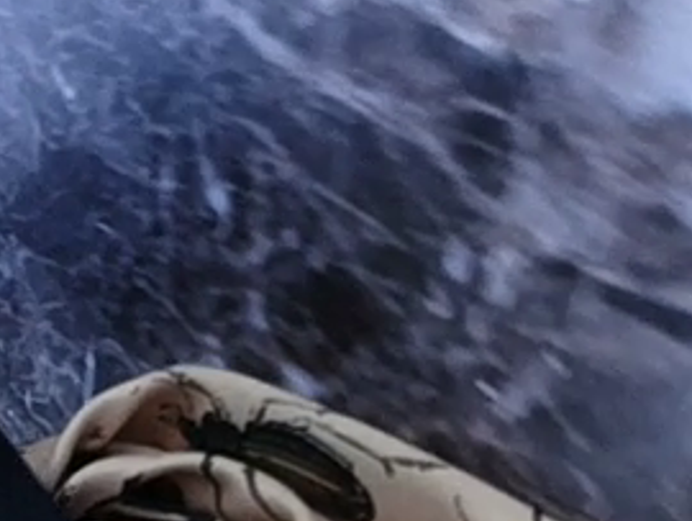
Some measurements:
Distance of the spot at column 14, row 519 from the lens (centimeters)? 7.4 centimeters.
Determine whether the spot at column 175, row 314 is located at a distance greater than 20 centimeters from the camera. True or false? False.
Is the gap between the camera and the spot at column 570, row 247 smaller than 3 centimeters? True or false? False.
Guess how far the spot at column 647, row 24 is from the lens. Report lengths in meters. 0.053 meters.
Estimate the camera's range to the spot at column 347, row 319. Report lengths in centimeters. 8.0 centimeters.
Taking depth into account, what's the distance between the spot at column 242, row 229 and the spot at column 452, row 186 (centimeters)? 2.7 centimeters.
